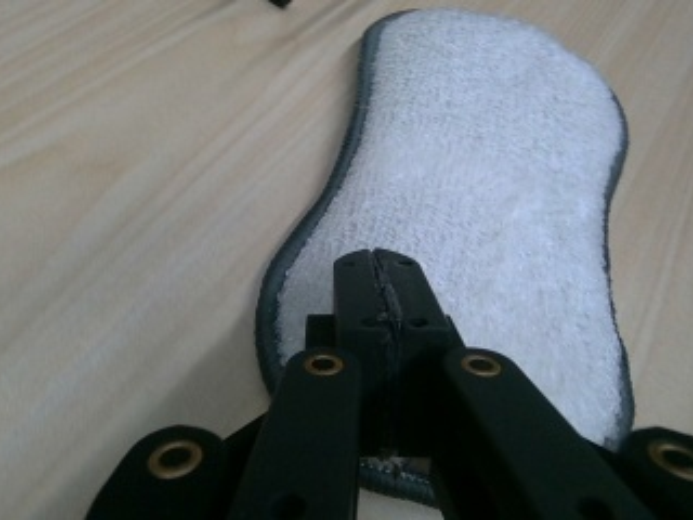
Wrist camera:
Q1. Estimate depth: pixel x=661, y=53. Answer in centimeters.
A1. Roughly 21.5 cm

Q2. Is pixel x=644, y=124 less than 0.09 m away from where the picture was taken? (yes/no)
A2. No

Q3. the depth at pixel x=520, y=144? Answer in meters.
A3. Roughly 0.163 m

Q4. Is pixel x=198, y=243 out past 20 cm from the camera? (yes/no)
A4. No

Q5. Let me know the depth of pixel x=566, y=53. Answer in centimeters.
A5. Roughly 18.9 cm

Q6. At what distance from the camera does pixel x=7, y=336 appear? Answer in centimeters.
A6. Roughly 11.1 cm

